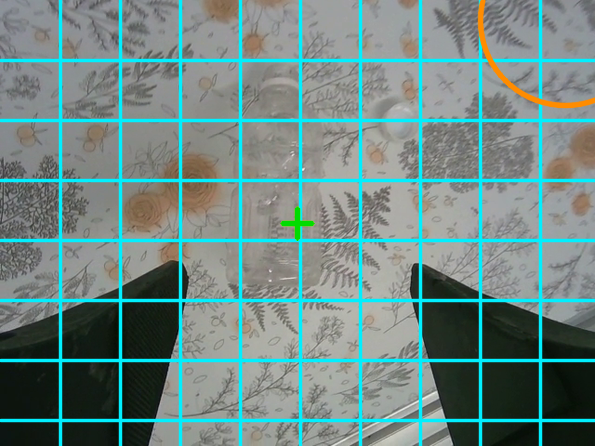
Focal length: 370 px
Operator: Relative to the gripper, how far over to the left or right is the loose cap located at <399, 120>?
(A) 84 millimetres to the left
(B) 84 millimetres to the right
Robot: (B) 84 millimetres to the right
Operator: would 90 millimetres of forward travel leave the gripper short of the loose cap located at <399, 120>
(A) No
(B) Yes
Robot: (B) Yes
